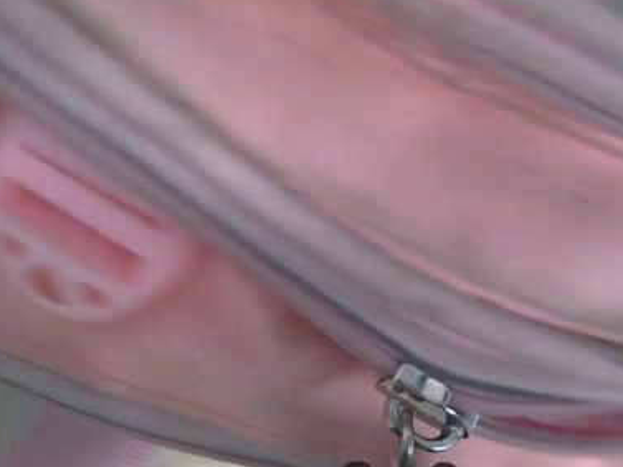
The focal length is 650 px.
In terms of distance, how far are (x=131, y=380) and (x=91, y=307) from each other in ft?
0.07

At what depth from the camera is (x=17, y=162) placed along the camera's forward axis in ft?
0.59

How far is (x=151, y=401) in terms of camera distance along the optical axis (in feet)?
0.59

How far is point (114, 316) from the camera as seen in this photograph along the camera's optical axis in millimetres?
182

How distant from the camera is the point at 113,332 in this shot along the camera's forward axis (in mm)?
183

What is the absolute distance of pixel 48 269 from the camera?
17.9 cm

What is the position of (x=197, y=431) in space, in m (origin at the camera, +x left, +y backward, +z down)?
(0.031, -0.178, 0.054)

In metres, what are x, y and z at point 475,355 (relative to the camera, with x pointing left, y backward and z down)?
(-0.045, -0.172, 0.033)

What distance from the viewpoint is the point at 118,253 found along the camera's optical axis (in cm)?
17.8

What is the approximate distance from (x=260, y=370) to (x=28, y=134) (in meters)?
0.09

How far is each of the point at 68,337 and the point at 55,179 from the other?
4.3cm

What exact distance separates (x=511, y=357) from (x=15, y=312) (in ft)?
0.44

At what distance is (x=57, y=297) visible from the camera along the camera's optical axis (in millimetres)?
181

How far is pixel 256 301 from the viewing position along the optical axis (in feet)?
0.60

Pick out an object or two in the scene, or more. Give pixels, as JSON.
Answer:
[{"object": "metal zipper slider", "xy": [422, 405]}]
